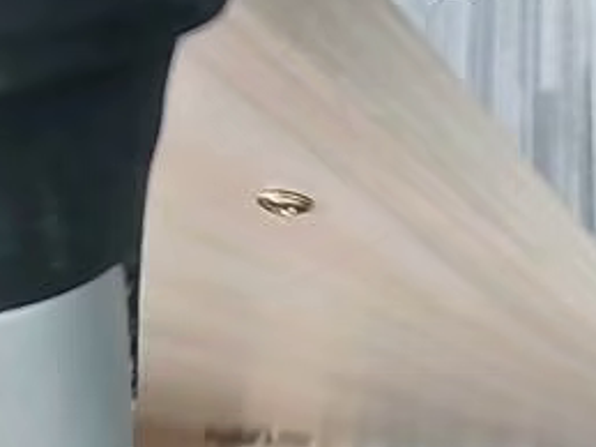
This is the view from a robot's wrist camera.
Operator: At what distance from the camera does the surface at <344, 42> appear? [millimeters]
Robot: ~105 mm
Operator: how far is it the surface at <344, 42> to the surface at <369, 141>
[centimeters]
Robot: ~2.7 cm
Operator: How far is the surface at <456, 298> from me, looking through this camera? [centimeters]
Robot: ~20.8 cm
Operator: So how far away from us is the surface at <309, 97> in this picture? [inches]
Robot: ~4.4 in
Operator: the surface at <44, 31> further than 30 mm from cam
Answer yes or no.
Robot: Yes
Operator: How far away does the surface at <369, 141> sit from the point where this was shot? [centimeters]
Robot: ~12.8 cm
